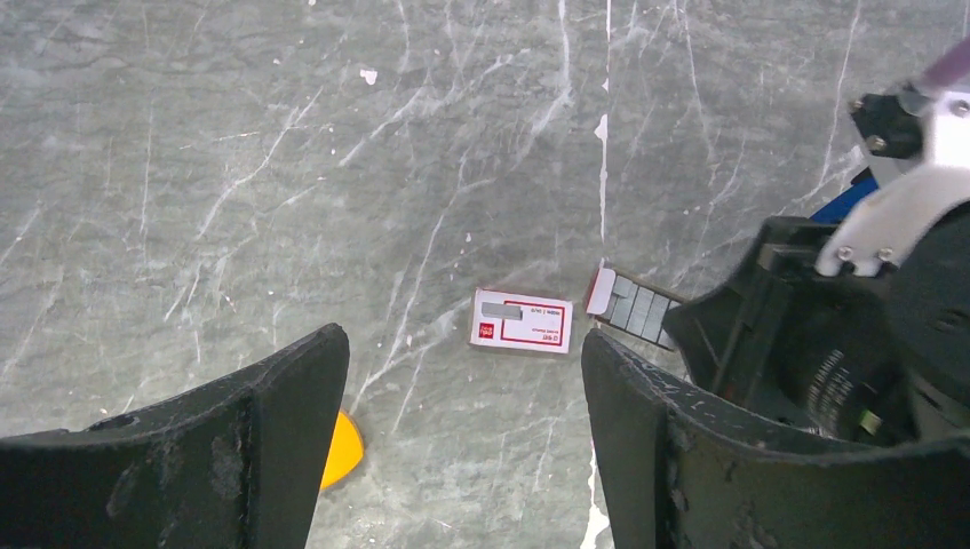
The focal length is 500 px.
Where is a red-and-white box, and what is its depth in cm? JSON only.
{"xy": [523, 323], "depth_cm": 33.6}
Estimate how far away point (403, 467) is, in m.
0.327
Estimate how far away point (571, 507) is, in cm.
34.4
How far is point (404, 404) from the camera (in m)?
0.332
